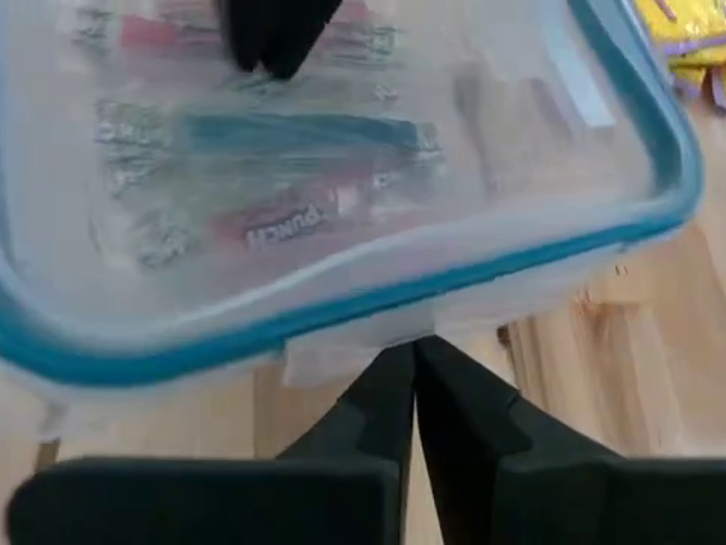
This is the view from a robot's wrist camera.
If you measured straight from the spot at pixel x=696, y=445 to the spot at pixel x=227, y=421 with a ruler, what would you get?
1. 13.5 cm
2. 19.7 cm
2. 19.7 cm
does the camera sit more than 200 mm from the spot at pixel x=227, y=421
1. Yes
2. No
2. No
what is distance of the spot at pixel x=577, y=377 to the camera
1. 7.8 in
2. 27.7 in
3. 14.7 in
1. 7.8 in
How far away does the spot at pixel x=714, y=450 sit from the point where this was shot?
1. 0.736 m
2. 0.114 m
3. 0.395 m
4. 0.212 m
4. 0.212 m
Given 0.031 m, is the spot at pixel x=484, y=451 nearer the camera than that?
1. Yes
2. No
2. No
